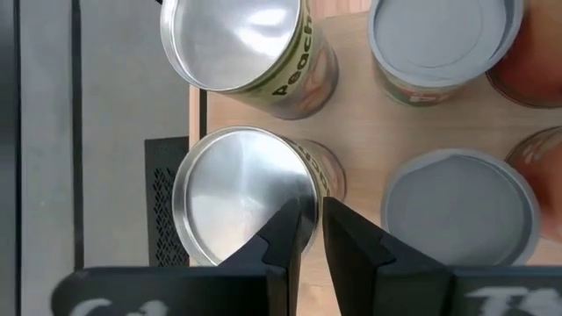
Operator: which direction should the robot hand go, and how much, to face the silver-topped can at <247, 193> straight on
Robot: Left by 25 mm and up by 2 mm.
Operator: how far ahead of the gripper tips is the silver-topped can at <247, 193> along its axis
Robot: About 10 mm.
